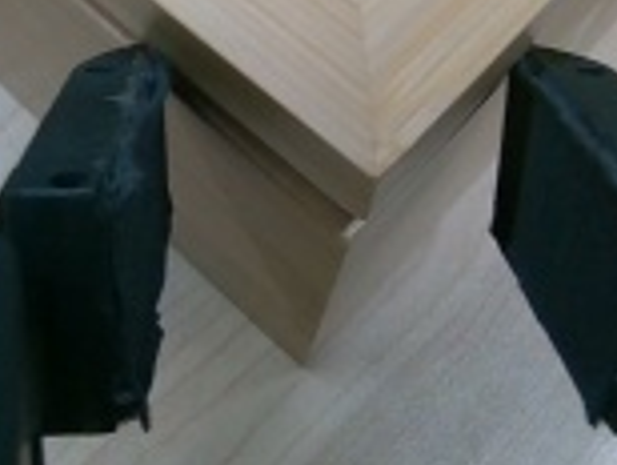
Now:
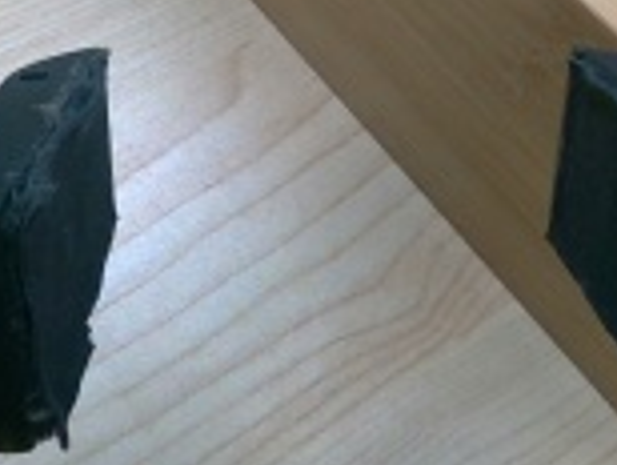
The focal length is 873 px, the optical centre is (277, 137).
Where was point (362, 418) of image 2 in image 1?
out of view
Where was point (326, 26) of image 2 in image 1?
out of view
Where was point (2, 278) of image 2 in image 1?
on the gripper
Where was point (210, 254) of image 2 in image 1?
out of view
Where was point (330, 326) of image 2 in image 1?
out of view
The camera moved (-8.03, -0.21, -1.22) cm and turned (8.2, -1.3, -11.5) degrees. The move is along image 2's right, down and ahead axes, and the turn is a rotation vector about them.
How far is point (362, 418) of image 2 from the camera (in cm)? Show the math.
Match in image 1: out of view, so can't triangulate
Estimated depth ≈ 16.6 cm
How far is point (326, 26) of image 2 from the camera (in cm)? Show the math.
Match in image 1: out of view, so can't triangulate
Estimated depth ≈ 19.4 cm
